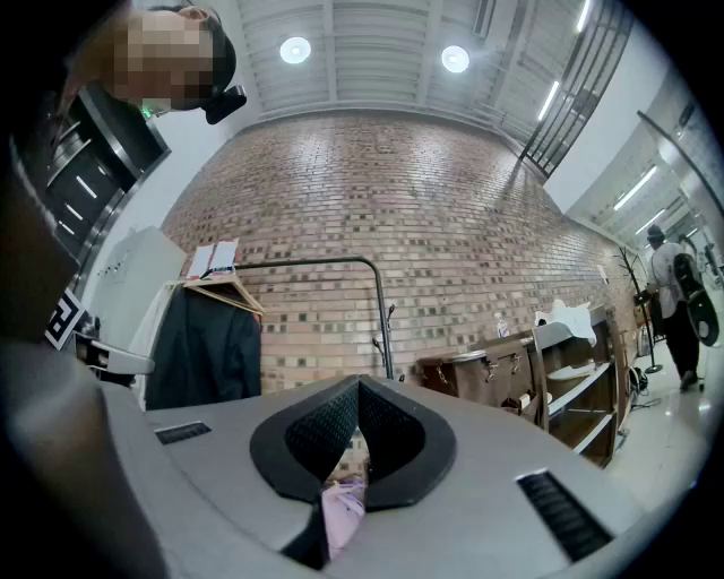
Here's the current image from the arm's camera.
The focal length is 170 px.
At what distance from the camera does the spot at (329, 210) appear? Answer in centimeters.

approx. 125.0cm

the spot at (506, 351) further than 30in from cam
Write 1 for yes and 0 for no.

0

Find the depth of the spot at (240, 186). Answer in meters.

approx. 1.418m

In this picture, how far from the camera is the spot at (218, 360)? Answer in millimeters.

approx. 583mm

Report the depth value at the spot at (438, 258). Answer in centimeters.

approx. 110.5cm

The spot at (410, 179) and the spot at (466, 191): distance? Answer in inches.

approx. 23.7in

